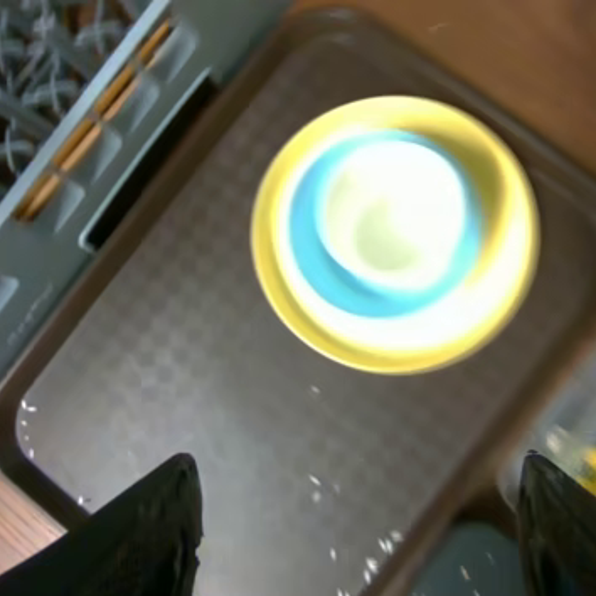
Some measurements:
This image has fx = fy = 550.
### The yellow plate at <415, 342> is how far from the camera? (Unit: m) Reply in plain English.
From where the picture was taken, the yellow plate at <415, 342> is about 0.371 metres away.

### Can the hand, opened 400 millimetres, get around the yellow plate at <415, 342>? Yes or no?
yes

